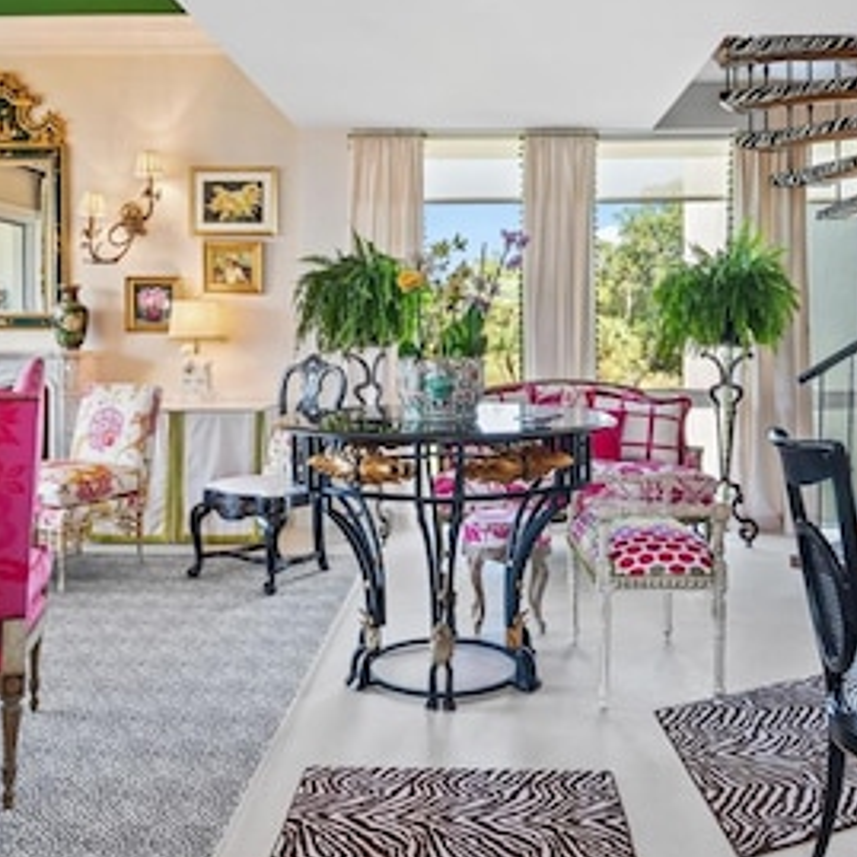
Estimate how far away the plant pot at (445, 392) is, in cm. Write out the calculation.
Edges: (399, 392), (483, 392)
Physical span: about 26.8 cm
Span in pixels = 483 - 399 = 84 px
Focal length: about 1030 px
Depth = focal length * physical span / span in pixels = 1030 * 26.8 / 84 = 328.6 cm
